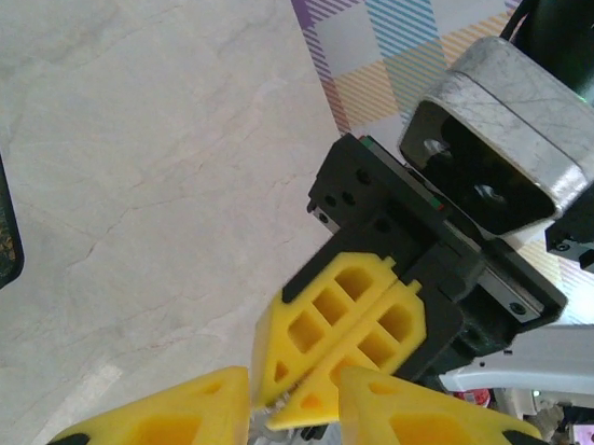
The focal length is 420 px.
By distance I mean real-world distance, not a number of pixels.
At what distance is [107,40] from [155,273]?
193 mm

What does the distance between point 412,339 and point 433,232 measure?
38mm

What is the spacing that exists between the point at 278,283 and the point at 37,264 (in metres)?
0.261

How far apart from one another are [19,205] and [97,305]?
3.36 inches

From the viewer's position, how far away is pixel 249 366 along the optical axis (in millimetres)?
419

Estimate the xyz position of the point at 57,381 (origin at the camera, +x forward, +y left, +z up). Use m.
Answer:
(0.270, 0.156, -0.104)

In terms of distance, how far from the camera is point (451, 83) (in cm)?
9.9

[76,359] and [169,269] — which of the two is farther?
[169,269]

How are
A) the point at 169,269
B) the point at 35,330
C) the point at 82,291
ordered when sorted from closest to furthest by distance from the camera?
the point at 35,330
the point at 82,291
the point at 169,269

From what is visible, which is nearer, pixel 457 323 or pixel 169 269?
pixel 457 323

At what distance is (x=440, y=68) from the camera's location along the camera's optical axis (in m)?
0.629

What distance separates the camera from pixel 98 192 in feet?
1.031

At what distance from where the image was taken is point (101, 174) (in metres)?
0.318

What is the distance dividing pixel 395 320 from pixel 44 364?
23.7 centimetres

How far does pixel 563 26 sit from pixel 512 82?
0.076 m

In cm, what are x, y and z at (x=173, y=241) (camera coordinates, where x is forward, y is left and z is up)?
(36.5, 10.7, -1.7)

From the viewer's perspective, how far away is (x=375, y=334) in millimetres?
138

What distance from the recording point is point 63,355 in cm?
27.5

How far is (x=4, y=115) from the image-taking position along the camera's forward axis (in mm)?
268

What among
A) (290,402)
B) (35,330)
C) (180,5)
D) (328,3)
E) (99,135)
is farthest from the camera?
(328,3)

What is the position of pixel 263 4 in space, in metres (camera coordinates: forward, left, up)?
(0.537, 0.042, 0.276)

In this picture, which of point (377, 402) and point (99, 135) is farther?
point (99, 135)

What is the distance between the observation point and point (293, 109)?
56.0 centimetres
